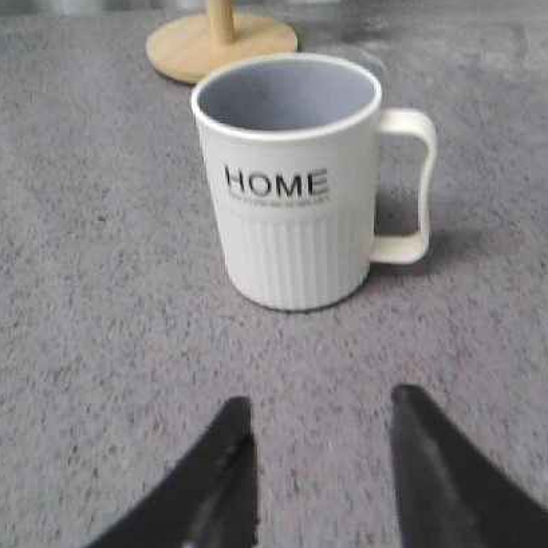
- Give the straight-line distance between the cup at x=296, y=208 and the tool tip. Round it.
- Estimated at 17 cm.
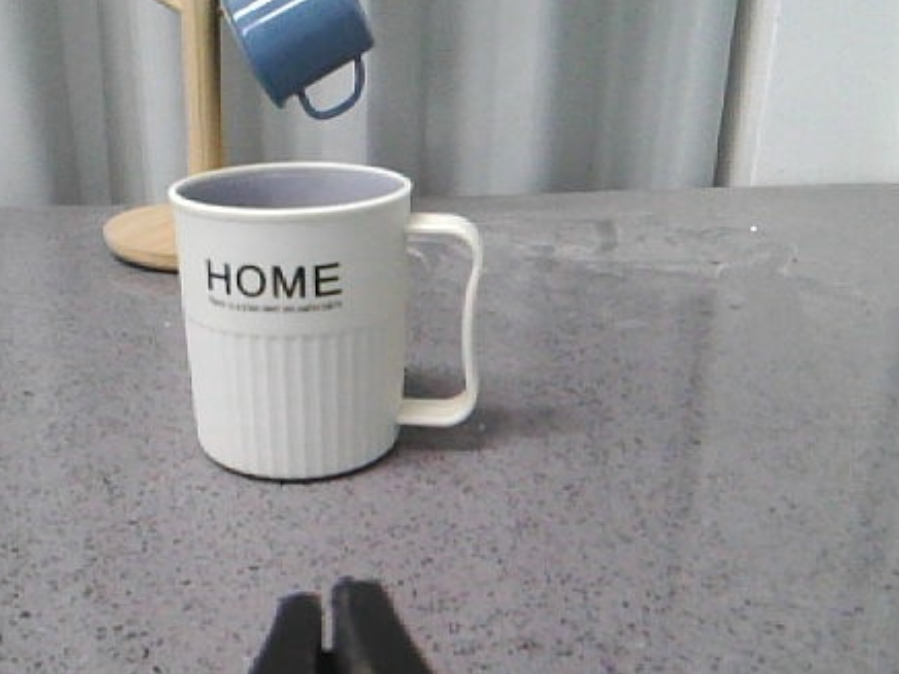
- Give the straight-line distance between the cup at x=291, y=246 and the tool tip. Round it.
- Estimated at 21 cm.
